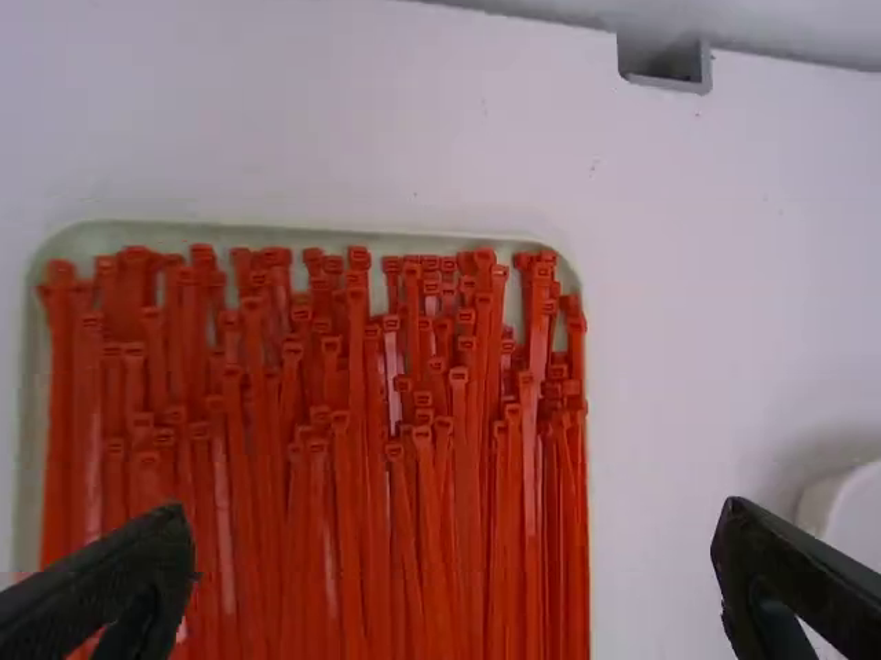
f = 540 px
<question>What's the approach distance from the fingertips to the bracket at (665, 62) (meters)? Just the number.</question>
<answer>0.328</answer>
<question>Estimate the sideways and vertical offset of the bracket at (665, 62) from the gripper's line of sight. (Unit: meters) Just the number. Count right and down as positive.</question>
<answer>0.141, -0.080</answer>
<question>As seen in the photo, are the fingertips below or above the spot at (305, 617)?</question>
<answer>above</answer>
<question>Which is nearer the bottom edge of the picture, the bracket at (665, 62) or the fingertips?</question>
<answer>the fingertips</answer>
